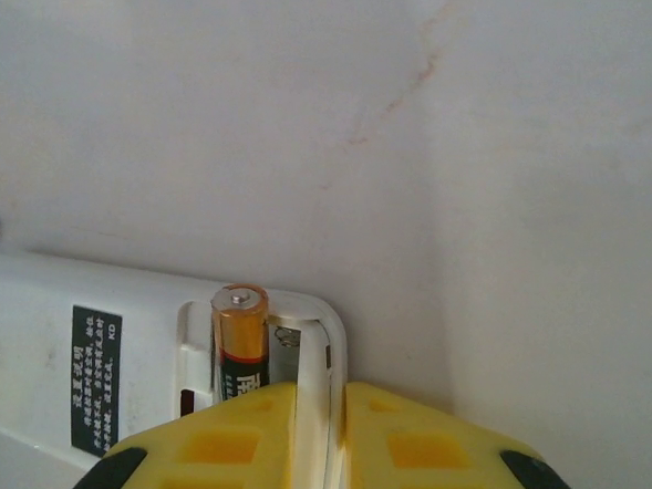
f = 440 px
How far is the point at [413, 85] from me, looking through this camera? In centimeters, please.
Approx. 8.6 centimeters
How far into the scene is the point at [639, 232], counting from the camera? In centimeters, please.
Approx. 7.0 centimeters
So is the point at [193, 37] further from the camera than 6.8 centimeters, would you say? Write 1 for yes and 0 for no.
1
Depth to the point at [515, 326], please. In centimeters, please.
Approx. 7.9 centimeters
